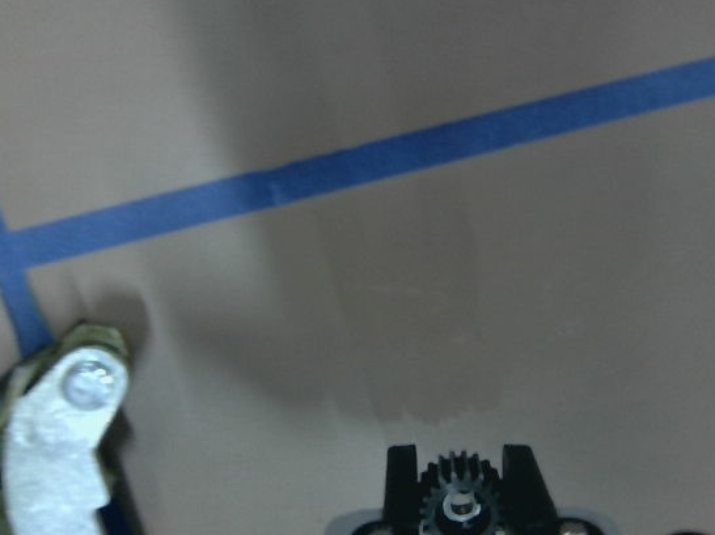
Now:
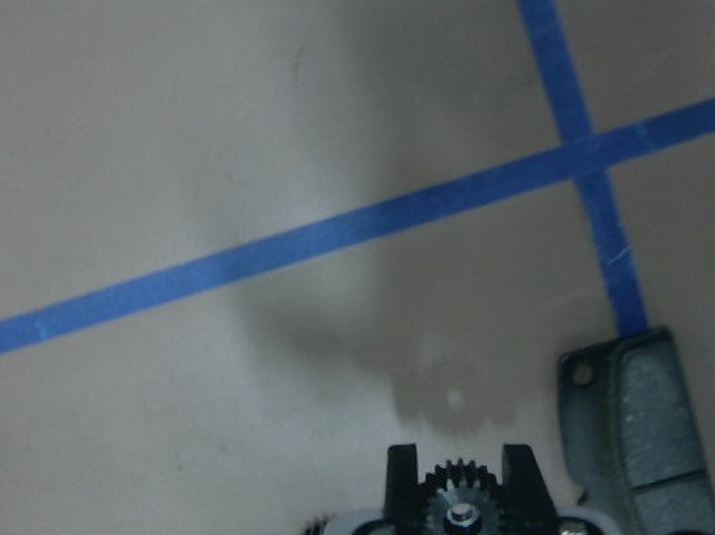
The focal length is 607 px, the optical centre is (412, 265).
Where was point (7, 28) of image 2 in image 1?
out of view
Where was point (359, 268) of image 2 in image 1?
[628, 147]
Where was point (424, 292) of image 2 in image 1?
[691, 178]
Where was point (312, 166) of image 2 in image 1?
[596, 24]
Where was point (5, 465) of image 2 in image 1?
[209, 353]
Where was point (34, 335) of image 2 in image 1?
[258, 204]
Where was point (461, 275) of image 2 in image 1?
out of view
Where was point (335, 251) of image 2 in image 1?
[606, 126]
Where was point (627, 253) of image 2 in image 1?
out of view
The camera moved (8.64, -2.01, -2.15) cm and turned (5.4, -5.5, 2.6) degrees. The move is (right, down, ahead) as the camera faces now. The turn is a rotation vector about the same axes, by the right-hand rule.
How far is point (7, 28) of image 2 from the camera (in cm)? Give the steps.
Same point in image 1: out of view, so can't triangulate
Depth by eye ≈ 16.5 cm
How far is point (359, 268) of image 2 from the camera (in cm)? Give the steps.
Same point in image 1: (628, 147)
Lens distortion: small
With the camera's turn undone = (628, 147) rotated by (-5.4, 5.5, -2.6) degrees = (688, 191)
Shift in x = 688 − 359 = 329 px
Pixels from centre = 688 − 412 = 276 px
Depth = (focal length × move right − pixels from centre × move ahead) ÷ shift = (607 × 8.64 − 276 × (-2.15)) ÷ 329 = (5244.48 − (-593.4)) ÷ 329 = 5837.88 ÷ 329 = 17.7 cm
